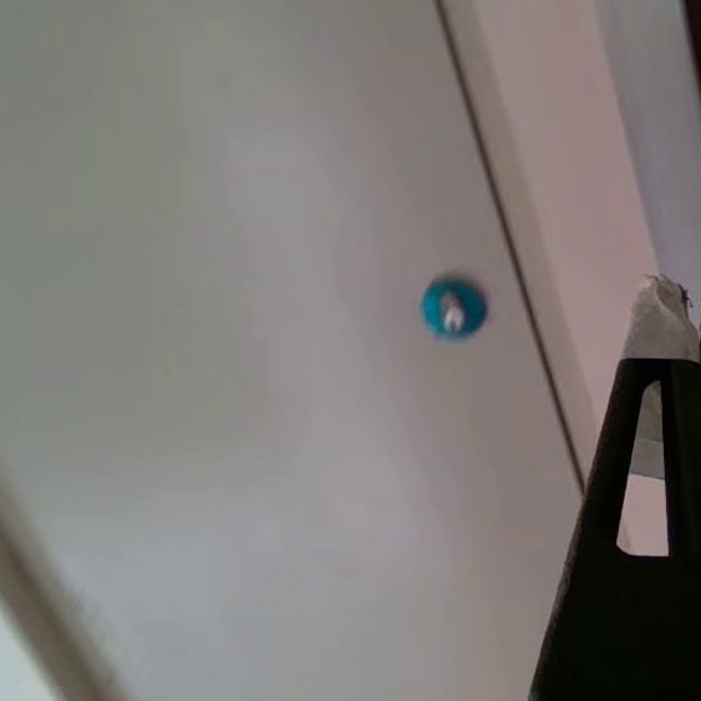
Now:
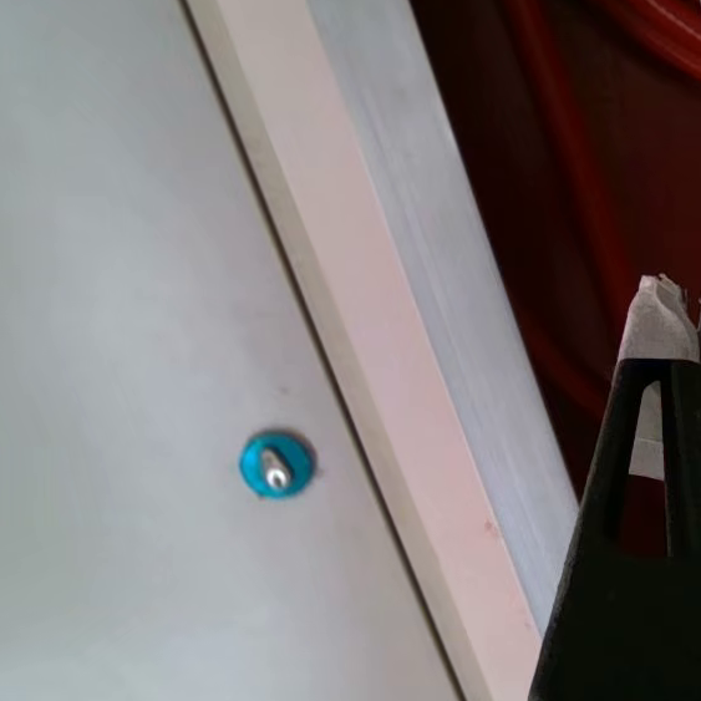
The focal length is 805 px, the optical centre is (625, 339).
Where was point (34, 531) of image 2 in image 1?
[248, 344]
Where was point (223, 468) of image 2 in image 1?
[402, 310]
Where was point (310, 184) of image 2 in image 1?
[510, 50]
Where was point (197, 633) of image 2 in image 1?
[374, 447]
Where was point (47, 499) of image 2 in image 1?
[260, 318]
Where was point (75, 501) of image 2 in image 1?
[282, 321]
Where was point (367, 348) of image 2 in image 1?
[547, 206]
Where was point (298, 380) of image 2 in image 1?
[479, 232]
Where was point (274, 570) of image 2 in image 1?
[443, 400]
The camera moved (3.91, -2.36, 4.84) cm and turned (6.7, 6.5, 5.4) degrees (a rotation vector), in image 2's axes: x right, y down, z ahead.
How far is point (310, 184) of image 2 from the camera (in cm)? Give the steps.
Same point in image 1: (510, 50)
Lens distortion: small
Without the rotation = (510, 50) rotated by (-6.7, -6.5, -5.4) degrees = (398, 163)
Shift in x = 398 − 310 = 88 px
Pixels from centre = 398 − 625 = -227 px
Depth = (focal length × move right − pixels from centre × move ahead) / shift = (805 × 3.91 − (-227) × 4.84) / 88 = (3147.55 − (-1098.68)) / 88 = 4246.23 / 88 = 48.3 cm
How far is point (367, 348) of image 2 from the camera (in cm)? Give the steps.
Same point in image 1: (547, 206)
Lens distortion: small
Without the rotation = (547, 206) rotated by (-6.7, -6.5, -5.4) degrees = (447, 312)
Shift in x = 447 − 367 = 80 px
Pixels from centre = 447 − 625 = -178 px
Depth = (focal length × move right − pixels from centre × move ahead) / shift = (805 × 3.91 − (-178) × 4.84) / 80 = (3147.55 − (-861.52)) / 80 = 4009.07 / 80 = 50.1 cm
